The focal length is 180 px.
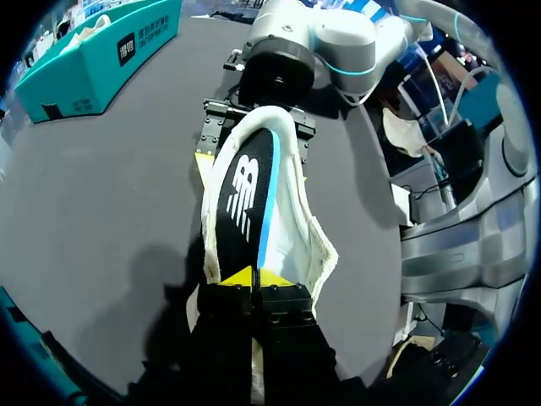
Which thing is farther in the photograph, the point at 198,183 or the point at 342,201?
the point at 342,201

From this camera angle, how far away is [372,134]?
395mm

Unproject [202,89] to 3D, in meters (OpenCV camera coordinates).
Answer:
(-0.108, -0.198, 0.254)

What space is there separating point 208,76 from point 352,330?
20.29 inches

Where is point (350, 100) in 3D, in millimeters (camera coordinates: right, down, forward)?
(248, -295, 413)

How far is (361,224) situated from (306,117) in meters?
0.201

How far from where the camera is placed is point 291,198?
0.140 meters

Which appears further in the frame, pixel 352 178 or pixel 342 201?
pixel 352 178

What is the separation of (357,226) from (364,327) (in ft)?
0.610

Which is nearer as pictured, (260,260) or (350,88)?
(260,260)

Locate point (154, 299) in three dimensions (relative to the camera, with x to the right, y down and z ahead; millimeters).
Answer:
(-120, 106, 147)

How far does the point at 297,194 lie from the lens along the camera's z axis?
0.455ft

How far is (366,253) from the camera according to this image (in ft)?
0.857

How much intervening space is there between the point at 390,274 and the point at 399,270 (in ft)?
0.139

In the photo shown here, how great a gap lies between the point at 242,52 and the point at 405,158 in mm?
2167

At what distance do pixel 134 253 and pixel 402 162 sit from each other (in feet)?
7.799

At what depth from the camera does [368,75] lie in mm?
213

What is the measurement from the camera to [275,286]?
8.9 cm

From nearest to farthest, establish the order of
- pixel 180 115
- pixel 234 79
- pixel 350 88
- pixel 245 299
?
pixel 245 299 → pixel 180 115 → pixel 350 88 → pixel 234 79

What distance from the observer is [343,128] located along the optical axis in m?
0.347

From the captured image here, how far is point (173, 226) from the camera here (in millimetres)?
181

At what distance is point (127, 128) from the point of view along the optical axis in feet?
0.622

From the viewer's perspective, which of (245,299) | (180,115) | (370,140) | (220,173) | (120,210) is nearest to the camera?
(245,299)
